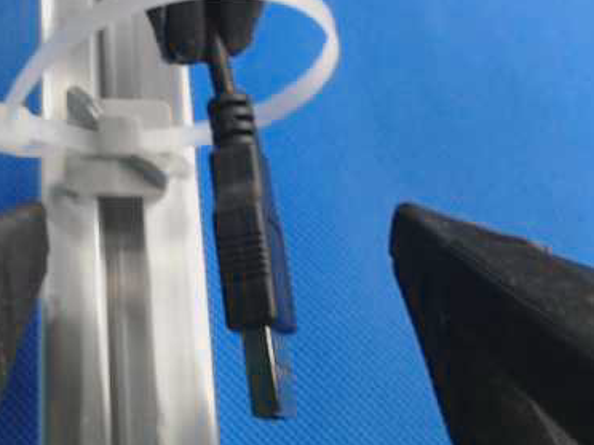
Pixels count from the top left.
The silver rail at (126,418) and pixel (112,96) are 62 mm apart.
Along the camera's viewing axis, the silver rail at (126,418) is 168 mm out.
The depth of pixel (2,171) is 201 mm.
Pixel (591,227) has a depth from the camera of 235 mm.
